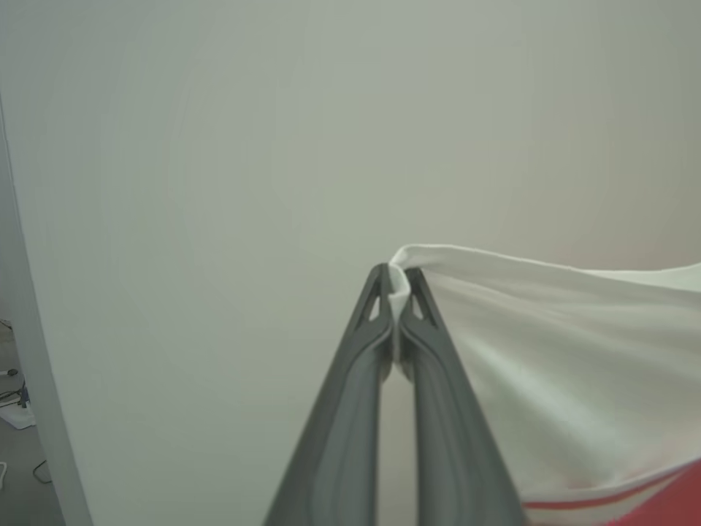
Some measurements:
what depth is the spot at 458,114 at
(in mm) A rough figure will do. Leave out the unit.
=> 340
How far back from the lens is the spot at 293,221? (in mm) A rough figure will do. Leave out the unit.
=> 357
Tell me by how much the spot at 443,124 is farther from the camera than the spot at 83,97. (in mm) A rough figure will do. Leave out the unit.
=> 109
